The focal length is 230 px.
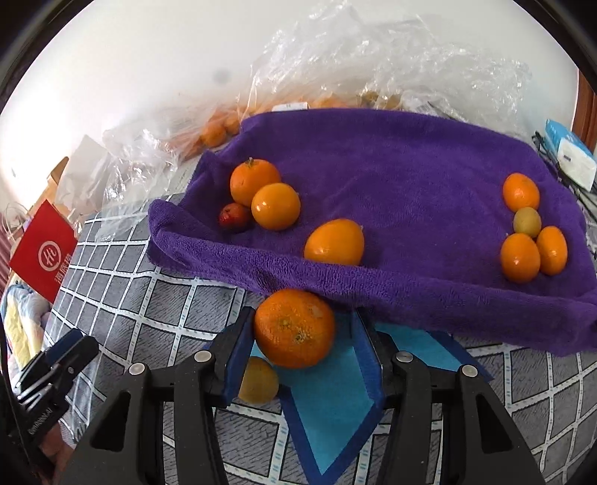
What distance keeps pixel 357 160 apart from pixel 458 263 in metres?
0.133

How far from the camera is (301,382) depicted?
10.8cm

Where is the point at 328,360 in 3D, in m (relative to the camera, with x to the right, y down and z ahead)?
(0.014, 0.056, 0.112)

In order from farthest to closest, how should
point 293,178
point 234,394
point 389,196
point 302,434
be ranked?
point 293,178 → point 389,196 → point 302,434 → point 234,394

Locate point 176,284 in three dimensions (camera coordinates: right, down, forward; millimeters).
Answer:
(-99, 24, 160)

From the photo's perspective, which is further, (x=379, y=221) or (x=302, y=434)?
(x=379, y=221)

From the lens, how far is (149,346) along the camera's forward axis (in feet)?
0.426

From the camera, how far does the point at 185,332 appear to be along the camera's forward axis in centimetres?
13.4

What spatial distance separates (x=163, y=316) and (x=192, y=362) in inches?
3.89

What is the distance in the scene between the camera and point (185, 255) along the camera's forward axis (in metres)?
0.139

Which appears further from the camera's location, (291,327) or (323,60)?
(323,60)

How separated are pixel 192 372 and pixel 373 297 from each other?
0.081m

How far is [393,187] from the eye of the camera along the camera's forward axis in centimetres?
17.1

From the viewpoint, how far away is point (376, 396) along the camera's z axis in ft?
0.220

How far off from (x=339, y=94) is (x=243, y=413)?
0.348 meters

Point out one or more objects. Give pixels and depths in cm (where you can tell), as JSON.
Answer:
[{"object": "small yellow fruit", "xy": [259, 380], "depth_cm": 9.7}, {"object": "blue star", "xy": [328, 402], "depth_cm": 9.9}, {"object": "large orange", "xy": [294, 328], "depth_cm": 9.7}, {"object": "purple towel", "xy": [410, 168], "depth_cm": 18.3}, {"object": "small red fruit", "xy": [233, 216], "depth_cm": 16.3}, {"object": "yellowish fruit", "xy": [526, 221]}]

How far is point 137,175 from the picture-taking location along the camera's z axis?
0.245m

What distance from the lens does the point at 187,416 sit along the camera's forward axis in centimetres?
4.6
